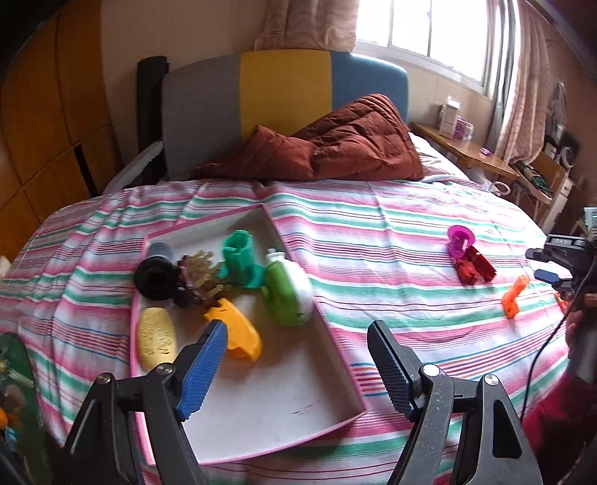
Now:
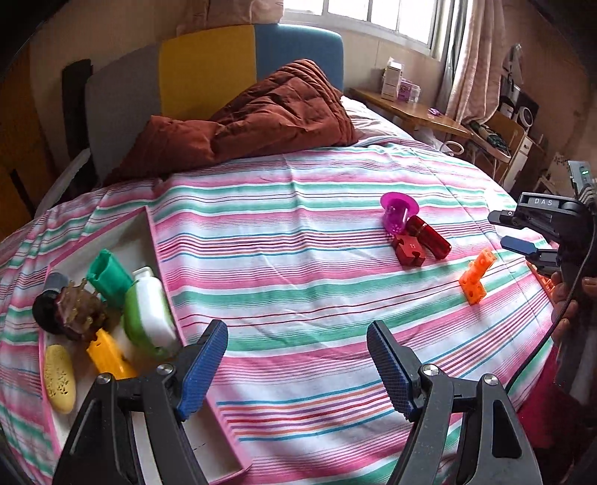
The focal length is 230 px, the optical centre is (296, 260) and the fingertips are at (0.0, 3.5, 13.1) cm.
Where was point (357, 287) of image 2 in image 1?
[432, 293]
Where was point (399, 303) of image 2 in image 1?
[460, 309]
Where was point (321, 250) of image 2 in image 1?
[406, 263]
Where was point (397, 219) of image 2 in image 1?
[459, 247]
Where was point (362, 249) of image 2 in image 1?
[434, 266]
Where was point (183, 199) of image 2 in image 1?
[292, 205]
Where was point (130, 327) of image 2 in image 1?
[280, 295]
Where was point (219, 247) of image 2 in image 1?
[329, 249]
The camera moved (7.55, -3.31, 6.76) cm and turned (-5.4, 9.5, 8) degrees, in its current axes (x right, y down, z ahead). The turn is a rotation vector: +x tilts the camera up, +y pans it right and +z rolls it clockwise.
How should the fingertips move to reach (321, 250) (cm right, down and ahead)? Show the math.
In image 1: (406, 263)
Lens distortion: too large to triangulate
Depth by eye: about 25.9 cm
Right of the camera = (x - centre x) * depth / focal length = (321 - 296) * 25.9 / 230 = 2.8 cm
Down from the camera = (y - centre y) * depth / focal length = (250 - 260) * 25.9 / 230 = -1.1 cm
Offset = (right, down, depth) - fingertips = (2.8, -1.1, 25.9) - (0.0, 3.5, 13.1) = (2.8, -4.6, 12.8) cm
Between the fingers? no
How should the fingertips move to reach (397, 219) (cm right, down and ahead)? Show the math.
In image 1: (459, 247)
Lens distortion: too large to triangulate
Depth by eye: about 27.2 cm
Right of the camera: about 13.0 cm
Down from the camera: about -5.3 cm
Offset = (right, down, depth) - fingertips = (13.0, -5.3, 27.2) - (0.0, 3.5, 13.1) = (13.0, -8.8, 14.1) cm
Between the fingers? no
